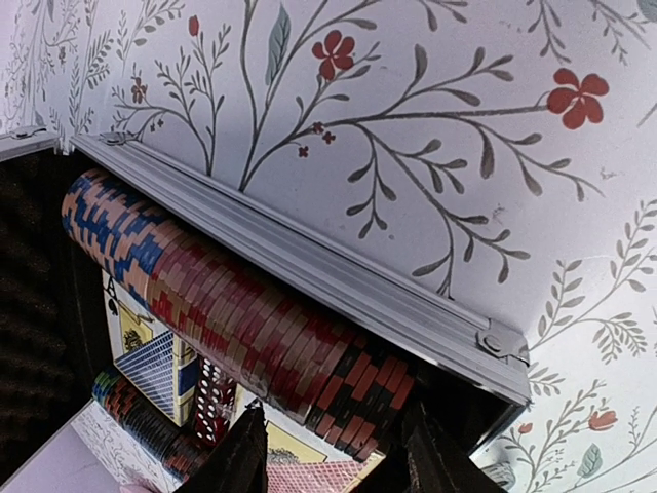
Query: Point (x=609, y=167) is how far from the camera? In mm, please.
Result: 76 millimeters
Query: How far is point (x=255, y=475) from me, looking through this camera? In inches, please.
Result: 3.1 inches
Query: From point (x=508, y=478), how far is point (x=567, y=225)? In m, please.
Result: 0.112 meters
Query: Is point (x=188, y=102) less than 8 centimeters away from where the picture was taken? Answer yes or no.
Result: no
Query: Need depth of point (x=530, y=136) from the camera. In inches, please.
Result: 3.3 inches
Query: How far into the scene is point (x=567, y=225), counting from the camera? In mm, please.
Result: 87 millimeters
